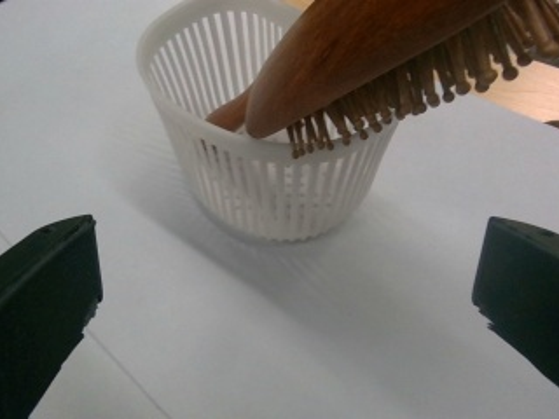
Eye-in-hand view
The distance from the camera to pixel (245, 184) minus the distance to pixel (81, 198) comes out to -69 millimetres.
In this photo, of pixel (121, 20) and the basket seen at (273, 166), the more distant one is pixel (121, 20).
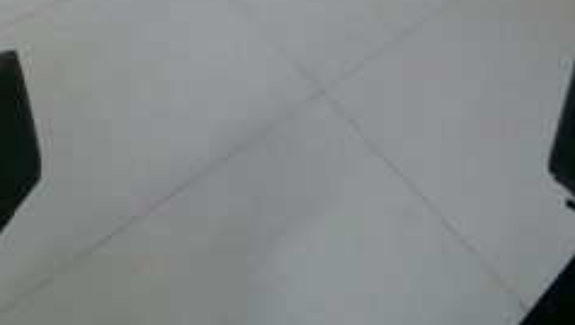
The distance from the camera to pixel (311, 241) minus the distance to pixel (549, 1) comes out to -81 millimetres.
